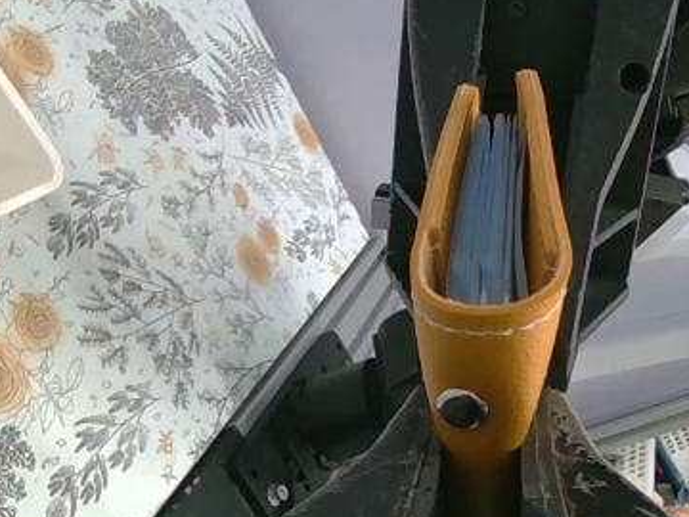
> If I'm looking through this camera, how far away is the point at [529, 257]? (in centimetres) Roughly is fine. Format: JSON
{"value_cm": 11}
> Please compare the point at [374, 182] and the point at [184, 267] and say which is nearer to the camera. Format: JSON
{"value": "point at [184, 267]"}
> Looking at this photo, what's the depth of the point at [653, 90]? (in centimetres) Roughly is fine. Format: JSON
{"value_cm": 20}
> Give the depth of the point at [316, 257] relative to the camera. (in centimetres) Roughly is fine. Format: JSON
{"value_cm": 73}
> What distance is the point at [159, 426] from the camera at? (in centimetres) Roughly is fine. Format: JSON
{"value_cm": 48}
